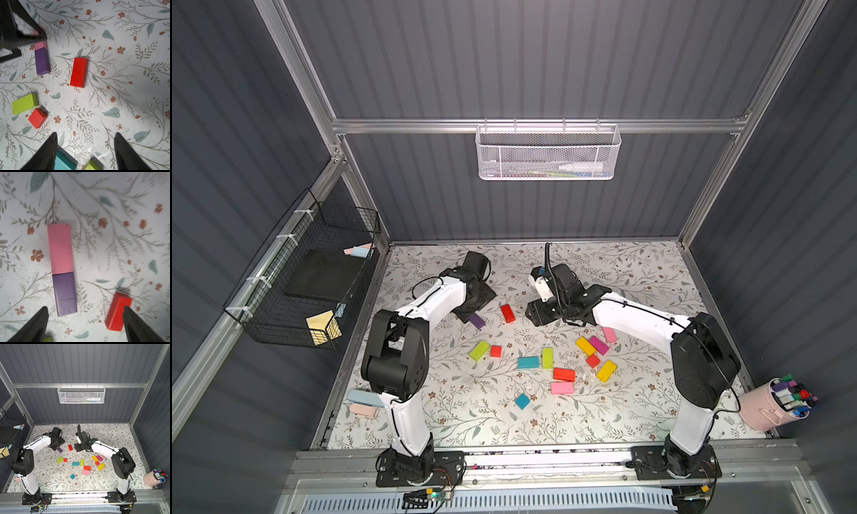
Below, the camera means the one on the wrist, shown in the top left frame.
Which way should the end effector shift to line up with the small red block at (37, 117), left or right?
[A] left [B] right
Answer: A
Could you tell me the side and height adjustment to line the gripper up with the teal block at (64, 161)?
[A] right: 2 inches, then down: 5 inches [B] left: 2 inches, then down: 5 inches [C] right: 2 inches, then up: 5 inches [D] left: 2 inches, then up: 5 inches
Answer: B
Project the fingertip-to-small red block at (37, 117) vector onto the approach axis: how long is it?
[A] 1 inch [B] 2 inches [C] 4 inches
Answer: C
